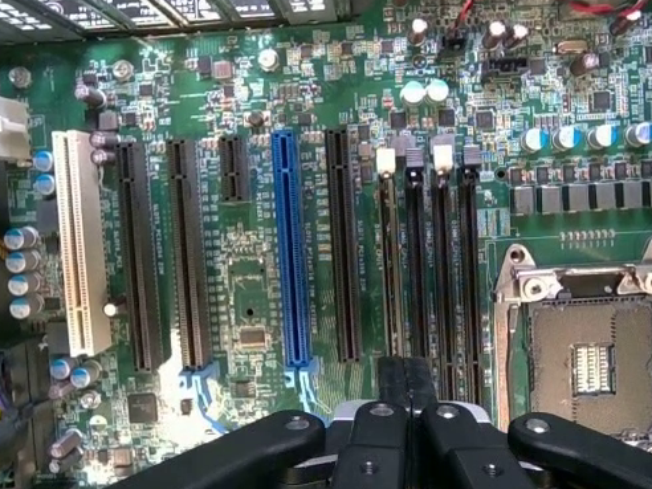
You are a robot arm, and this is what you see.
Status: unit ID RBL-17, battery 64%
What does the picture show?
A black gripper is positioned over a green computer motherboard with expansion slots, memory slots and a CPU socket.

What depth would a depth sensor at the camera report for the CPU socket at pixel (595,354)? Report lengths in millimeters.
201

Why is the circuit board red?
It isn't red; it's green.

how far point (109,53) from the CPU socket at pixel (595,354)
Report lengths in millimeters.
228

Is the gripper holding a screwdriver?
No, it isn't.

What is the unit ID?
RBL-17

